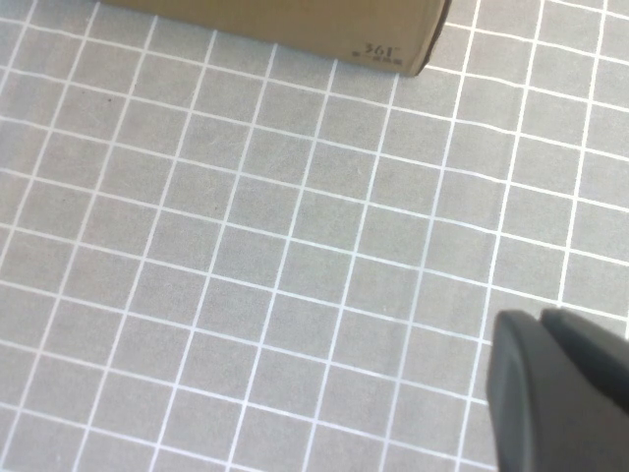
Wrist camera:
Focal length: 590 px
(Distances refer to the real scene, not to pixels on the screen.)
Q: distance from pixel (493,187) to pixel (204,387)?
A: 0.249 m
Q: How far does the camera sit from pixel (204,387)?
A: 0.399 m
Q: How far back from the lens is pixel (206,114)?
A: 0.448 m
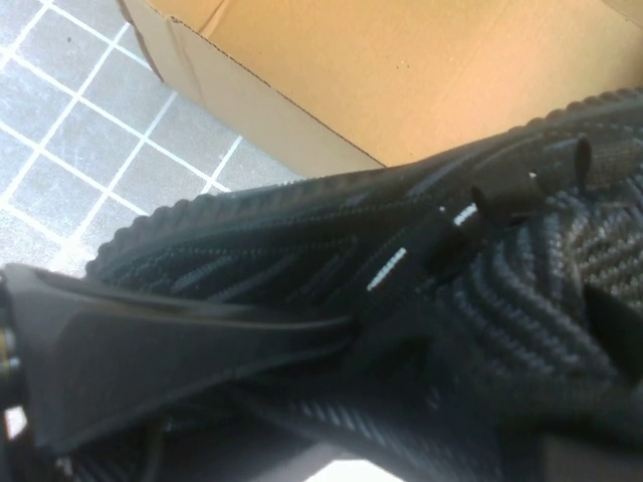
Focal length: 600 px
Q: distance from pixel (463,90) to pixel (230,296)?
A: 0.307 m
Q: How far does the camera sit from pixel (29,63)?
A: 0.378 m
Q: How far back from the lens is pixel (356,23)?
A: 0.376 m
